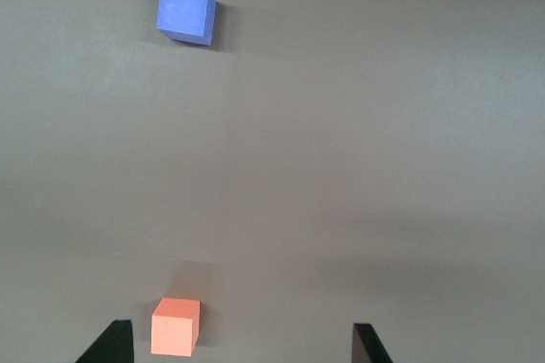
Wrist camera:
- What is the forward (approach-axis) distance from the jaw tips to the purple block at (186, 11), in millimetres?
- 330 millimetres.
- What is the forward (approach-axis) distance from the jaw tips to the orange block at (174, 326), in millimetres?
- 367 millimetres.
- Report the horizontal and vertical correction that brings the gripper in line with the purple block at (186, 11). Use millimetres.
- 91 millimetres left; 251 millimetres up.
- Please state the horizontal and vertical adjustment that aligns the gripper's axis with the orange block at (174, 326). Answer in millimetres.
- 128 millimetres left; 180 millimetres down.
